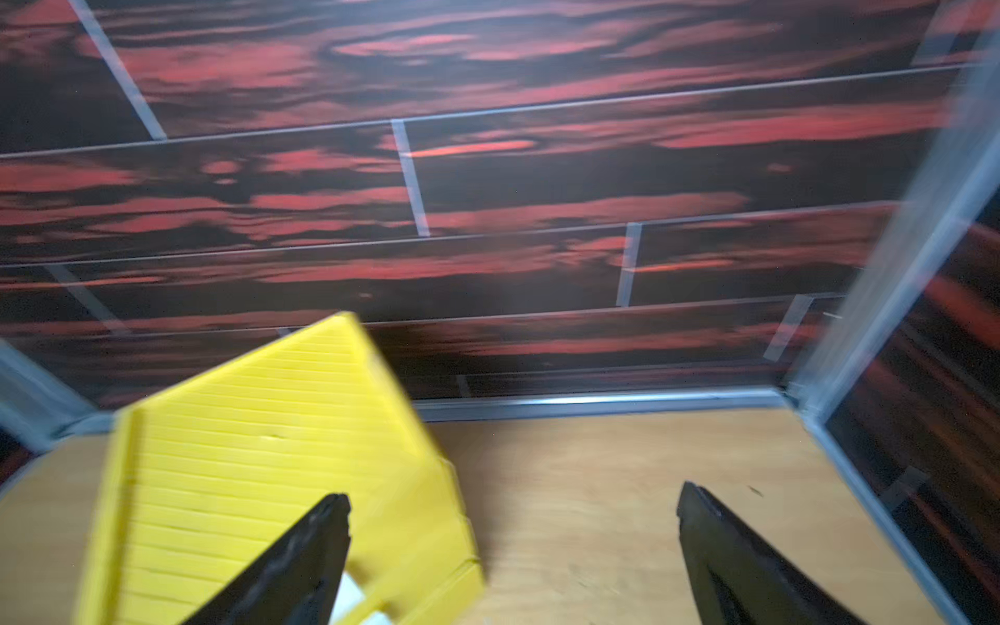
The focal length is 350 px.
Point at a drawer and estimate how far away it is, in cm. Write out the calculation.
Location: (259, 459)
Edge pixels: (104, 468), (453, 468)
Apparent size = 453 - 104 = 349 px
True size ≈ 24.1 cm
Depth = focal length * true size / apparent size = 350 * 24.1 / 349 = 24.2 cm
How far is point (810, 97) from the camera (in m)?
0.291
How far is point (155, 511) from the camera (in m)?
0.214
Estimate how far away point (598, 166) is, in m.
0.328
